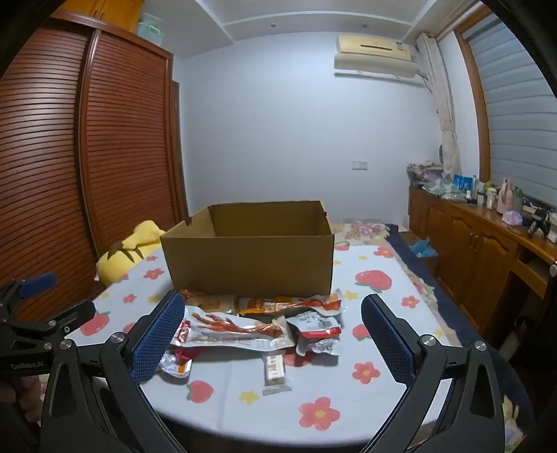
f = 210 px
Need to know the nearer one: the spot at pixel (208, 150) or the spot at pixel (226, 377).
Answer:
Looks like the spot at pixel (226, 377).
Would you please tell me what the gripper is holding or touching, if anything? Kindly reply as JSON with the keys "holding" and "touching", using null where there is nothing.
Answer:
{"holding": null, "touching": null}
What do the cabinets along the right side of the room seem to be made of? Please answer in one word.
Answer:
Wood
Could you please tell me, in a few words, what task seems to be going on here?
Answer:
Packing or unpacking a box
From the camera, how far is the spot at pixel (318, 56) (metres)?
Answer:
1.64 m or so.
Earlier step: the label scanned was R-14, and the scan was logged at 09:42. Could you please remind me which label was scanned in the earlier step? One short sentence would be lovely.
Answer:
The label scanned was R-14.
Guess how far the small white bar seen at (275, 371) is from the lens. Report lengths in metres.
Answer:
Its depth is about 0.21 m.
